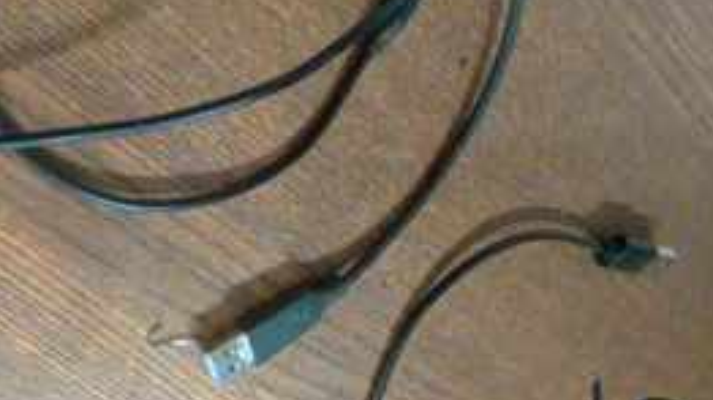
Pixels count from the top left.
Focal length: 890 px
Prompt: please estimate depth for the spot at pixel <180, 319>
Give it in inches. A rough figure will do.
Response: About 10 inches.

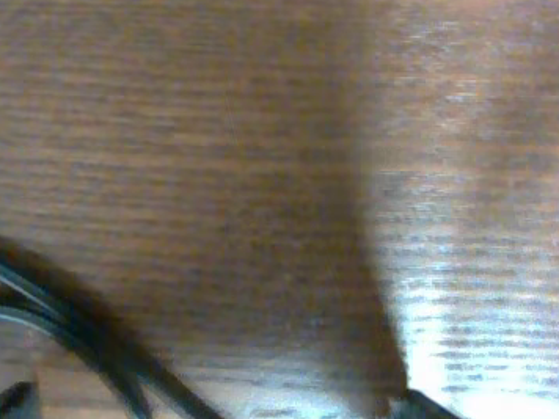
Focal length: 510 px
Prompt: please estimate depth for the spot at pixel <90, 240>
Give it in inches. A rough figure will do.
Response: About 4 inches.

